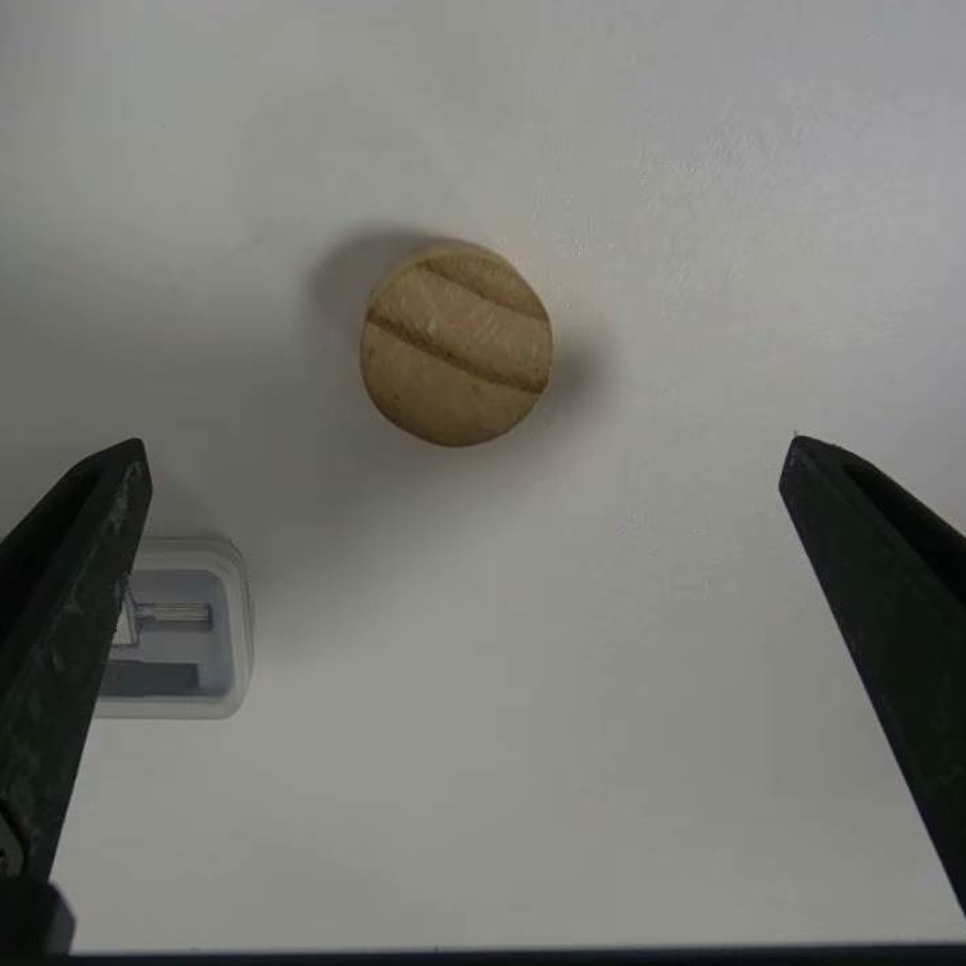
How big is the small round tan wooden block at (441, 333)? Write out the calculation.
Real size ≈ 3.3 cm
Endpoints: (385, 277), (524, 417)
Size in the image = √((524 - 385)² + (417 - 277)²) = 197 px
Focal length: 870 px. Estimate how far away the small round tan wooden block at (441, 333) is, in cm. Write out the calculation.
Depth = focal length · real size / size in the image = 870 · 3.3 / 197 = 14.6 cm
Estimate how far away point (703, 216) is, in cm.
15.4
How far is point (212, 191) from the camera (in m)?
0.15
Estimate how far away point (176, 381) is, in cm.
16.7
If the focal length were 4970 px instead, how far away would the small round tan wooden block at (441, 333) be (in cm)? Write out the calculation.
Depth = focal length · real size / size in the image = 4970 · 3.3 / 197 = 83.3 cm
